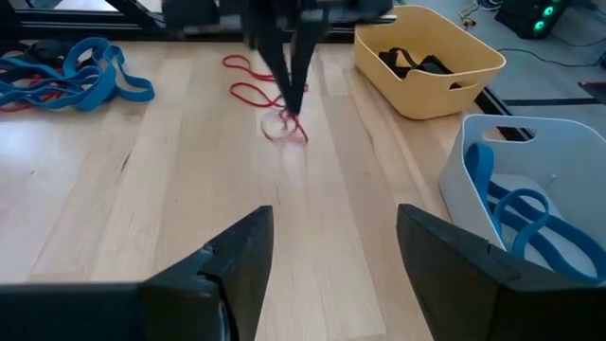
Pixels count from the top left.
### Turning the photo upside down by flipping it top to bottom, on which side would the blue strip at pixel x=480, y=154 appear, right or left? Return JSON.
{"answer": "right"}

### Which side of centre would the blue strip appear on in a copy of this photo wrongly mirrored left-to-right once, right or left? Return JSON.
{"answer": "left"}

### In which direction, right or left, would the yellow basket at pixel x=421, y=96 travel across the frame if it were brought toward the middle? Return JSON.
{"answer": "left"}

